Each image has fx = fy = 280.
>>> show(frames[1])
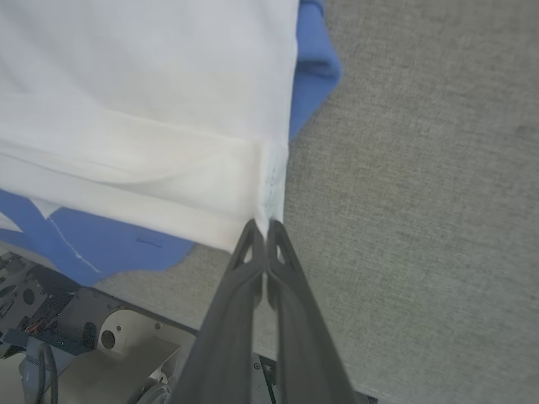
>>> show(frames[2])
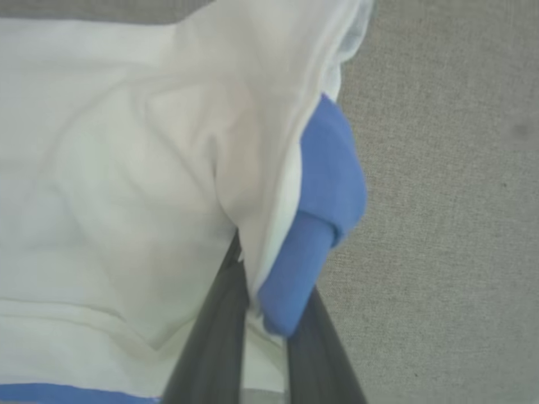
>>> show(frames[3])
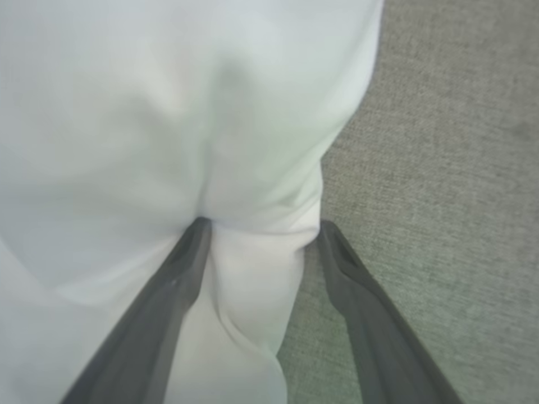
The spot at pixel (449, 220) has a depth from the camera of 103 millimeters.
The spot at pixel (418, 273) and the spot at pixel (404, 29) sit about 92 millimeters from each other.
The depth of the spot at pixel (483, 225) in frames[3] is 102 millimeters.
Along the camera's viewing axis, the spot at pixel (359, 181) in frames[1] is 112 millimeters out.
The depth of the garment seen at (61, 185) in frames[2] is 114 millimeters.
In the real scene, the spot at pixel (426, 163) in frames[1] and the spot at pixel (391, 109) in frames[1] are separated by 24 millimeters, point to point.
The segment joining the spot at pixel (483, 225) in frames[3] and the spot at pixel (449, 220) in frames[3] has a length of 12 millimeters.
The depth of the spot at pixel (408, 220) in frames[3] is 105 millimeters.
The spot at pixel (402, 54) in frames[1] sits 100 millimeters from the camera.
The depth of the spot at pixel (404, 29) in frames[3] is 106 millimeters.
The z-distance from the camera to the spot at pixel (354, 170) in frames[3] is 107 millimeters.
